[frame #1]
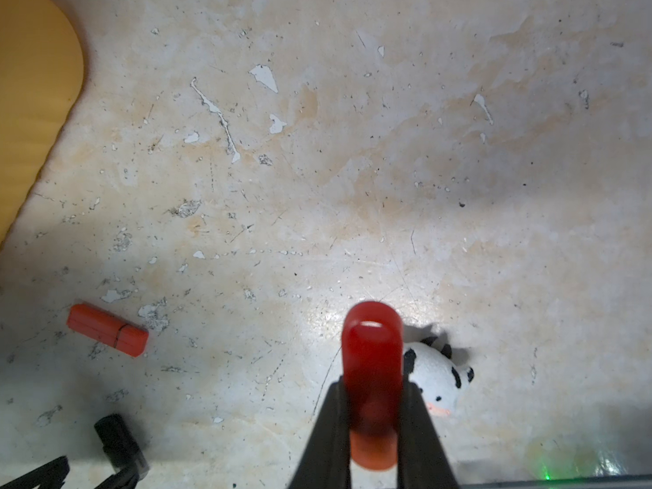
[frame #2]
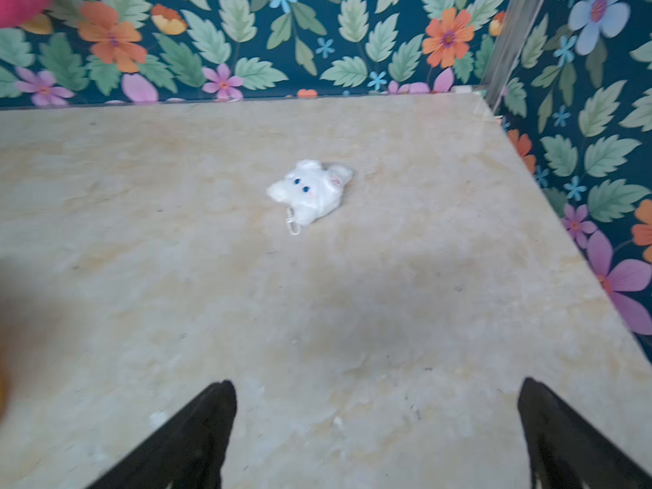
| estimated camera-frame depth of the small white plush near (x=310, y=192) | 0.339 m. |
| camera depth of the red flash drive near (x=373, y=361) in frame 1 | 0.072 m. |
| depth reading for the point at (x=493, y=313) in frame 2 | 0.297 m. |
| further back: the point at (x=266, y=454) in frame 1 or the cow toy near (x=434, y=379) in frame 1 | The point at (x=266, y=454) in frame 1. |
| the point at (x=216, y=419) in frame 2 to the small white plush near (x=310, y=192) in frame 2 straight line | 0.265 m. |
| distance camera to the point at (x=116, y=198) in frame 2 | 0.392 m. |
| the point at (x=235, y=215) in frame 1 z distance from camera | 0.218 m. |
